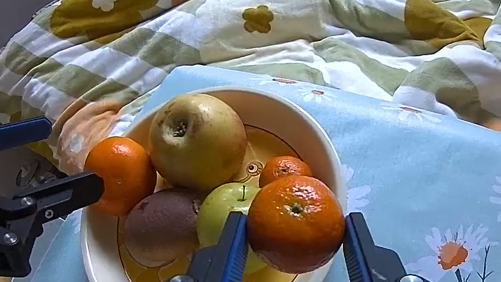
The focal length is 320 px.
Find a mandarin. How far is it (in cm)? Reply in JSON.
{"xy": [295, 224], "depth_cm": 10.1}
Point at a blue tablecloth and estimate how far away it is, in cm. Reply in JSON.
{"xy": [476, 161], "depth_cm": 22.6}
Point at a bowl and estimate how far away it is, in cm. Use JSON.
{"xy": [329, 154], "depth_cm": 20.9}
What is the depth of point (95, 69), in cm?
63.1
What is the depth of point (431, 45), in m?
0.541
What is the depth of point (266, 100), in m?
0.246
